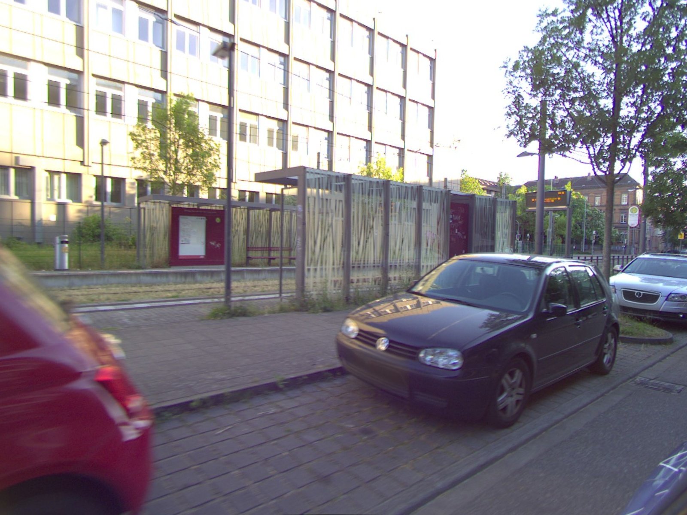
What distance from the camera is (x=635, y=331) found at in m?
7.38

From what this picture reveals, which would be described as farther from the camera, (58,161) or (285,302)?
(58,161)

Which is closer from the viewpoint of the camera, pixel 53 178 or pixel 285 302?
pixel 285 302

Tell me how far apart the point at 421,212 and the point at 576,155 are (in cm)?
355

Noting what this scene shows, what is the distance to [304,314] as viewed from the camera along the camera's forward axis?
24.3ft

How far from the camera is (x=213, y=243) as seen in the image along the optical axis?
59.4 feet

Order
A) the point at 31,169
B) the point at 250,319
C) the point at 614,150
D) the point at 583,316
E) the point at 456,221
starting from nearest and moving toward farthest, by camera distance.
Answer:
the point at 583,316
the point at 250,319
the point at 614,150
the point at 456,221
the point at 31,169

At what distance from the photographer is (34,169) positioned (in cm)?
2113

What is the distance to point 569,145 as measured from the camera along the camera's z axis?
8.15m

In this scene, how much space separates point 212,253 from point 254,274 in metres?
2.27

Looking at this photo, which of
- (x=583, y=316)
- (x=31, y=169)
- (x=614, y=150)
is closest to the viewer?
(x=583, y=316)

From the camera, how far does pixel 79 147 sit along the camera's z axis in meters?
22.5

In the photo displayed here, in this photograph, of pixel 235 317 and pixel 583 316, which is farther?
pixel 235 317

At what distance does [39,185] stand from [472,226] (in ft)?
70.0

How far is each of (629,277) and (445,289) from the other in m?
6.86

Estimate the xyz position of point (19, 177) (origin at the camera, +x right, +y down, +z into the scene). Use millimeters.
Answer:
(-16452, -3932, 21099)

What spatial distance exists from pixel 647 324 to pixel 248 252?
18955mm

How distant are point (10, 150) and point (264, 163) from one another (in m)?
14.6

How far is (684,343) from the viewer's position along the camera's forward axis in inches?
285

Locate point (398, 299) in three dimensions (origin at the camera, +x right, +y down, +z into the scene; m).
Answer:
(0.58, 0.43, 4.54)

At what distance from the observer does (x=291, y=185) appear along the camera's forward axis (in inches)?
333

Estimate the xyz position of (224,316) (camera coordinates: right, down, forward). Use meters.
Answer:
(-1.95, 0.93, 6.96)

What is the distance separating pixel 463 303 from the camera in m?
4.26
